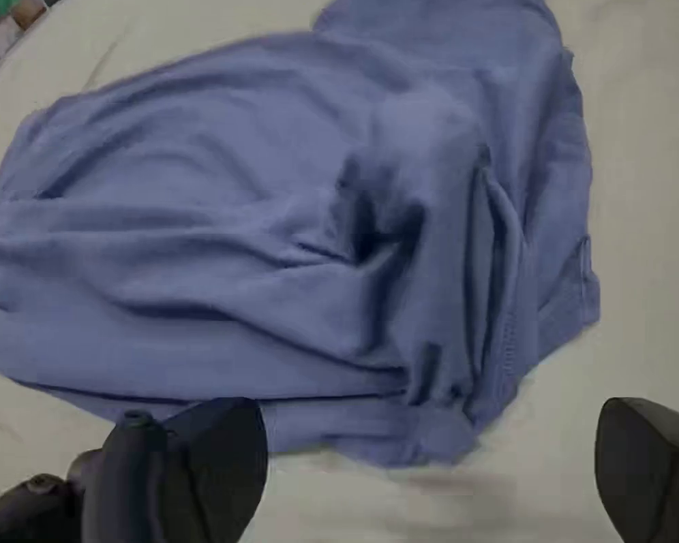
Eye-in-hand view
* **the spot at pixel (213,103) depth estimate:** 31.0 centimetres
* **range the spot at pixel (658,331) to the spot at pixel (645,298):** 1.9 centimetres
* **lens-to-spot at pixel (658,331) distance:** 14.5 centimetres
